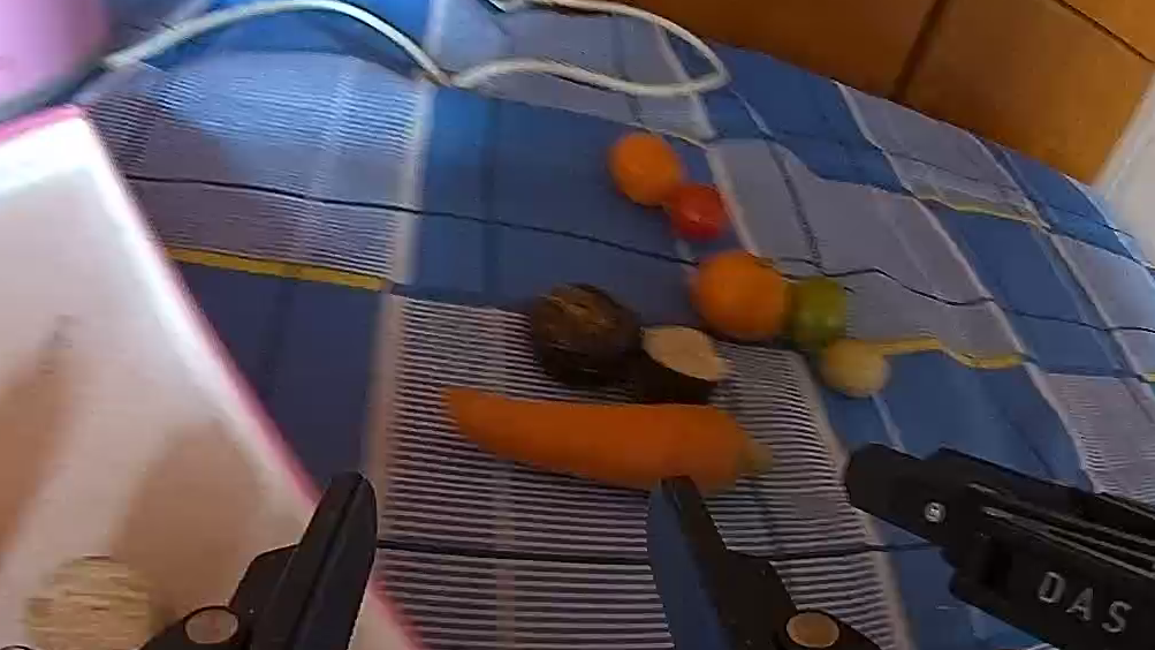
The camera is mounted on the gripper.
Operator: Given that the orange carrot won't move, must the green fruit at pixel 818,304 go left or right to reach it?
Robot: Left.
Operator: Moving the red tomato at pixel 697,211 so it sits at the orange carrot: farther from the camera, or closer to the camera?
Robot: Closer.
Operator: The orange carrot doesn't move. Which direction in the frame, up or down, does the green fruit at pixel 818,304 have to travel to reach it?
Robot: Down.
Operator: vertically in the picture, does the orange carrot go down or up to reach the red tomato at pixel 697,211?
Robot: Up.
